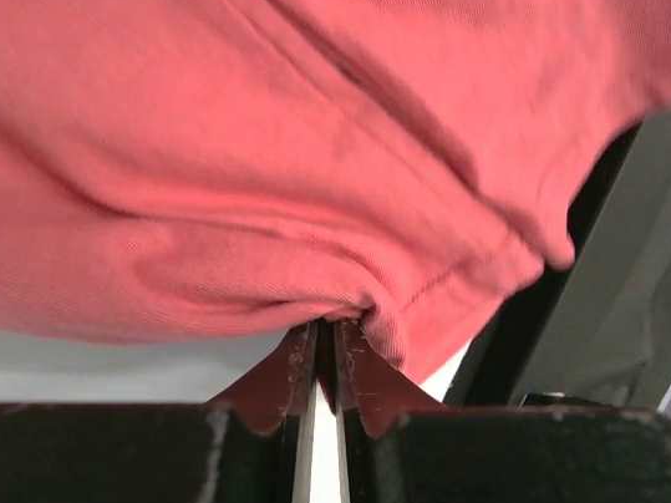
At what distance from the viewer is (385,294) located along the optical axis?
0.458ft

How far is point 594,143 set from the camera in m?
0.179

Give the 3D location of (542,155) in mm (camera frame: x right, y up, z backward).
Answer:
(71, 33, -168)

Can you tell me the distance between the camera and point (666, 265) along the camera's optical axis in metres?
0.234

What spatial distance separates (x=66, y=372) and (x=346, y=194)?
91mm

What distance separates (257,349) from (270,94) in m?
0.077

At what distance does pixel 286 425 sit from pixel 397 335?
8.1cm

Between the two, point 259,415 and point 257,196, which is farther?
point 257,196

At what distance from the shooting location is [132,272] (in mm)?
116

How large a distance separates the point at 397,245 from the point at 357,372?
64mm

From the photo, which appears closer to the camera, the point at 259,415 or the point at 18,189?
the point at 259,415

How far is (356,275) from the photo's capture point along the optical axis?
135mm

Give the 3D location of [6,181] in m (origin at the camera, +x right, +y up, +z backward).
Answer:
(-0.073, 0.016, -0.107)

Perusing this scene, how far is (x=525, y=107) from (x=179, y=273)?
0.397 feet

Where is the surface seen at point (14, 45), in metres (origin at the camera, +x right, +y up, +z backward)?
(-0.067, 0.043, -0.101)

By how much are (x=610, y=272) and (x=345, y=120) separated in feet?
0.502

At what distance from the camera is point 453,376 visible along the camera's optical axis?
20.3 cm

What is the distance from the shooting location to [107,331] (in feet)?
0.386

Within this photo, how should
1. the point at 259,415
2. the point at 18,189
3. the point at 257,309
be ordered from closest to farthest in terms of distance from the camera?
the point at 259,415
the point at 18,189
the point at 257,309

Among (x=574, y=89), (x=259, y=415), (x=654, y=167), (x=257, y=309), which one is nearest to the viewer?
(x=259, y=415)

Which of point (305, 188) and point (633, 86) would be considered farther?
point (633, 86)

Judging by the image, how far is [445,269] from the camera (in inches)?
6.42

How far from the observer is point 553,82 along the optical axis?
16.4 centimetres
